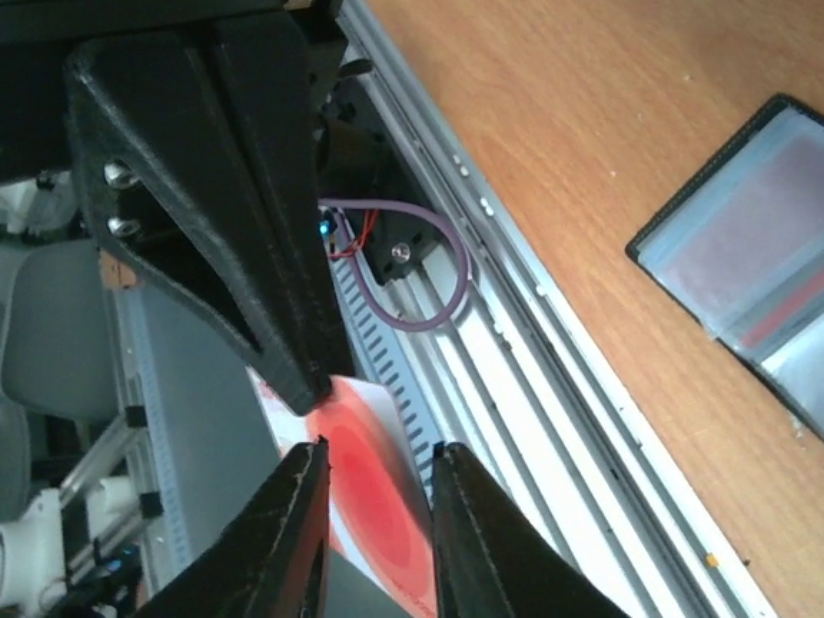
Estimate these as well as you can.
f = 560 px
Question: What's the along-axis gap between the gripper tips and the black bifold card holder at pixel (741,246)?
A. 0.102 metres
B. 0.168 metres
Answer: B.

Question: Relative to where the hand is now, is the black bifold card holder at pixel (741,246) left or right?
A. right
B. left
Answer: A.

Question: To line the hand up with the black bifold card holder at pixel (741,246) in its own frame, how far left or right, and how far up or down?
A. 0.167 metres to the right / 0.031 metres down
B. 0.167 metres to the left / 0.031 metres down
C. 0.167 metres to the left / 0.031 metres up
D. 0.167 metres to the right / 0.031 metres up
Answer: A.

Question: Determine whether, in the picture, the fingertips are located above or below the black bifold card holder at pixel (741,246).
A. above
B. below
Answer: B.

